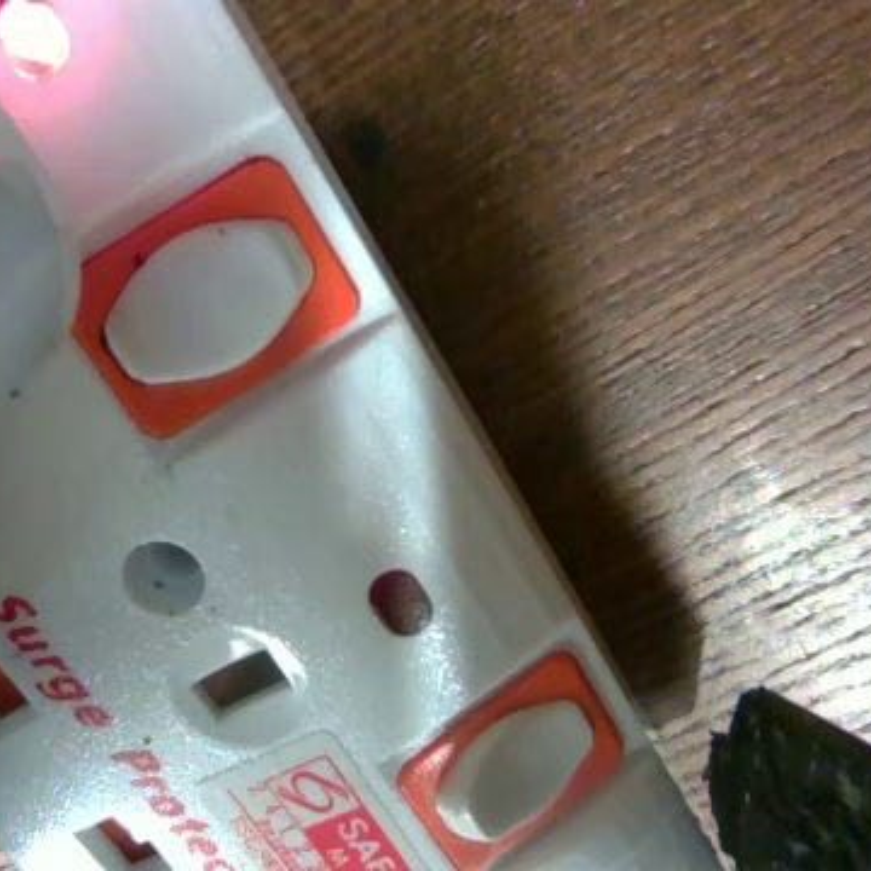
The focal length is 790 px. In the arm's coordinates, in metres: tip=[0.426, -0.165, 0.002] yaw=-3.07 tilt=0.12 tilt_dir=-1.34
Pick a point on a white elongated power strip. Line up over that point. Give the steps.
White elongated power strip: at (199, 618)
Spot straight below the gripper: (354, 721)
Error right in the picture ≈ -0.013 m
Error up in the picture ≈ 0.024 m
Picture right, in the arm's axes = (cos(yaw), sin(yaw)) = (cos(-3.07), sin(-3.07)) = (-0.997, -0.072)
Picture up, in the arm's axes = (-sin(yaw), cos(yaw)) = (0.072, -0.997)
Move = error right × picture right + error up × picture up = -0.013 × (-0.997, -0.072) + 0.024 × (0.072, -0.997) = (0.015, -0.023) m
Target = tip + move = (0.426, -0.165) + (0.015, -0.023) = (0.441, -0.188) m
Length of the move = √(0.015² + (-0.023)²) = 0.027 m
Already lined up (within 0.02 m)? 0.027 ≥ 0.02, so no
